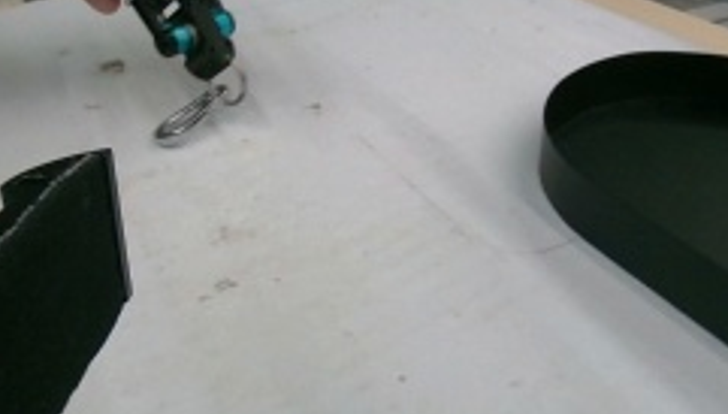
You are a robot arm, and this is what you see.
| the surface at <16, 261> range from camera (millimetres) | 67 |
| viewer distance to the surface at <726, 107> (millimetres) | 346 |
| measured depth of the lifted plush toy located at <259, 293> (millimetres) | no lifted plush toy visible |
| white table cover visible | yes |
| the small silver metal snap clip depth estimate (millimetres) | 371 |
